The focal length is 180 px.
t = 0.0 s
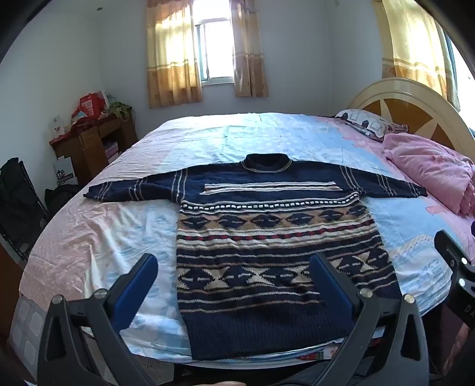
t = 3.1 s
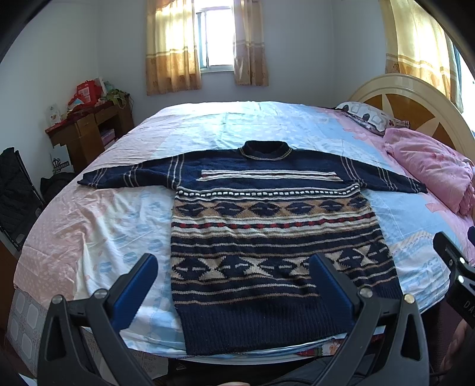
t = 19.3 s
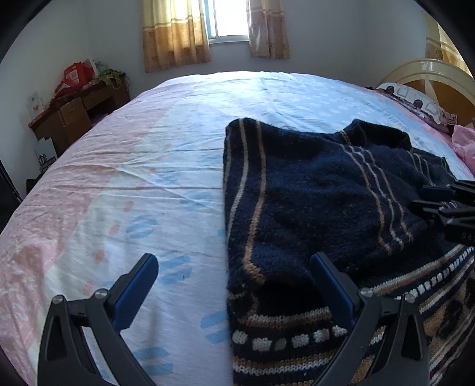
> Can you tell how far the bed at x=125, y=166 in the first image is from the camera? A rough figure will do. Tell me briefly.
Somewhere near 655 mm.
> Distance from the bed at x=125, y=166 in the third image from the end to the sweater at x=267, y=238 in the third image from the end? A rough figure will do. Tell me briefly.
Estimated: 647 mm.
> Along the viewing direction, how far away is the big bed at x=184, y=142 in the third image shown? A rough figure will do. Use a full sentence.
The big bed at x=184, y=142 in the third image shown sits about 250 mm away.
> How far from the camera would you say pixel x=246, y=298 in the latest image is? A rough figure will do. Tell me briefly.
Depth: 88 mm.
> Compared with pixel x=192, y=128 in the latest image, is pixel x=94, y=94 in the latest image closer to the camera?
Nope.
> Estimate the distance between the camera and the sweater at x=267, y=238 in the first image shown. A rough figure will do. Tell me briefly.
About 321 mm from the camera.
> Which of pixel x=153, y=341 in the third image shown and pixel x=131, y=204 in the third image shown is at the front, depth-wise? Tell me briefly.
It's pixel x=153, y=341 in the third image shown.
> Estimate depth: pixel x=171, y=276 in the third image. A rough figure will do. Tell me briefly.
Looks like 114 mm.
